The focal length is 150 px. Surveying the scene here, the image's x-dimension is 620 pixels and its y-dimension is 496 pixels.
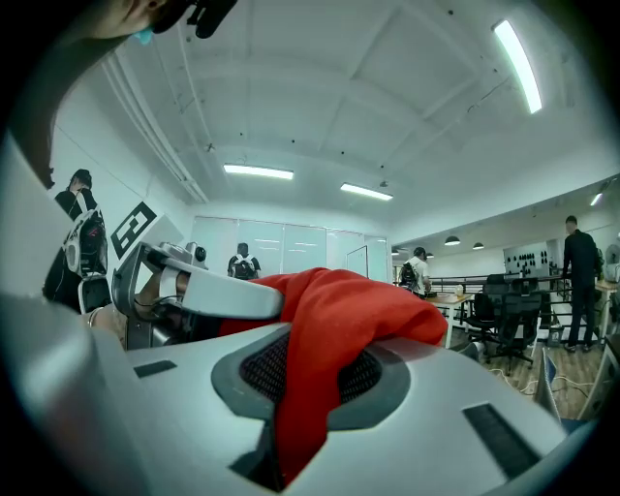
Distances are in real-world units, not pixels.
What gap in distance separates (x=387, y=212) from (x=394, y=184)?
4.242 feet

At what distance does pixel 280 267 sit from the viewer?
11.799ft

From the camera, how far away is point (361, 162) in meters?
3.24

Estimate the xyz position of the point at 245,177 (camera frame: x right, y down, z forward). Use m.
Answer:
(-1.751, -1.867, 3.476)

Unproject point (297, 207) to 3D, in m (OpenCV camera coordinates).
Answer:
(-0.379, -1.116, 3.963)

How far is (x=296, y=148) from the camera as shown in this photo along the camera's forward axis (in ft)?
9.52

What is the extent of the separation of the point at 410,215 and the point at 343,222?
2.07 m

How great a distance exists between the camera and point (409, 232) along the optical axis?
3.89 metres

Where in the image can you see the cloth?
(320,329)

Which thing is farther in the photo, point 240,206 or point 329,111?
point 240,206

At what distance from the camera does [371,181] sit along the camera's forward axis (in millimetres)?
3632

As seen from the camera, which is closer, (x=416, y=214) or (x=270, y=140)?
(x=270, y=140)

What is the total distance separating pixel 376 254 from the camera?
4.43m

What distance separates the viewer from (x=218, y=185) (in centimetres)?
342.6

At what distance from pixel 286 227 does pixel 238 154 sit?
2.14 metres

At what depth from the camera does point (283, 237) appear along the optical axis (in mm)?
3734

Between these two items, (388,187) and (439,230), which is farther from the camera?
(388,187)

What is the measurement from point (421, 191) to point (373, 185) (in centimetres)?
143.1
